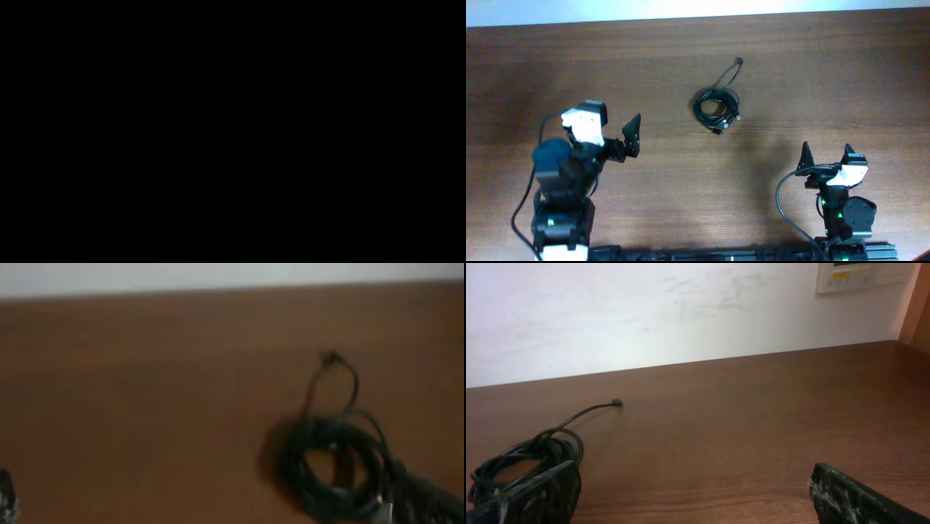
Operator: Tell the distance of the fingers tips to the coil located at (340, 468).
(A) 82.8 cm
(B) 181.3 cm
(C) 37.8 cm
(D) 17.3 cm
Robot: (C) 37.8 cm
